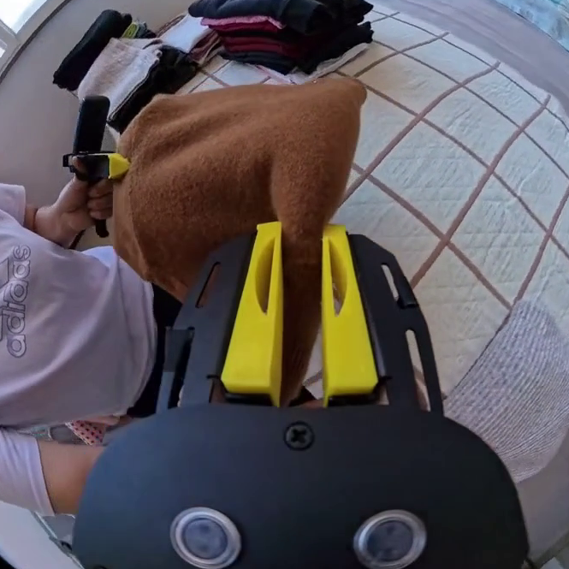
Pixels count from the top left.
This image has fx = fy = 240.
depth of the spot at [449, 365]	10.9 inches
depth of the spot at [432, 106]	12.2 inches
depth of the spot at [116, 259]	16.4 inches
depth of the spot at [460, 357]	10.8 inches
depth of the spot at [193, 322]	3.1 inches
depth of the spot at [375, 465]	1.7 inches
